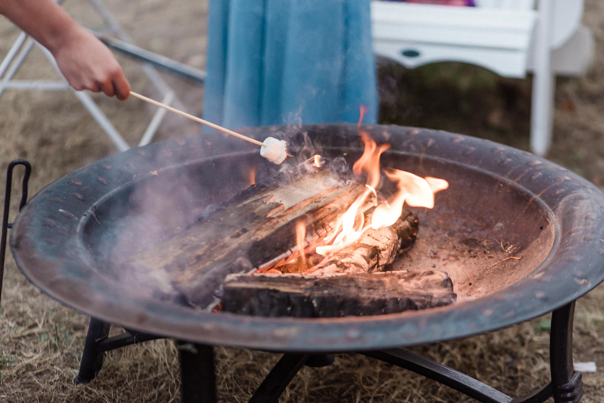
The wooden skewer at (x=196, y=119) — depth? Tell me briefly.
Somewhere near 100.9 cm.
